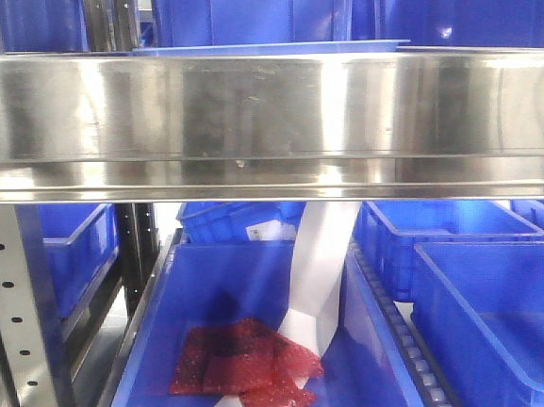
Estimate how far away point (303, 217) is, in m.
0.935
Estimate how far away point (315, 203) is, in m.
0.920
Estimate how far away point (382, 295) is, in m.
1.074
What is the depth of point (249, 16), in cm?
78.0
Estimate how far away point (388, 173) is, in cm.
34.9
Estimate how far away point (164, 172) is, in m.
0.350
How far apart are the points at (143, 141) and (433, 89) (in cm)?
19.5
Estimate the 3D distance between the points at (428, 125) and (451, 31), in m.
0.511
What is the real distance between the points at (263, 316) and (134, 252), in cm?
48.5
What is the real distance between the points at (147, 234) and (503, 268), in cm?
86.9
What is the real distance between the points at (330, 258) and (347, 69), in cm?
62.6
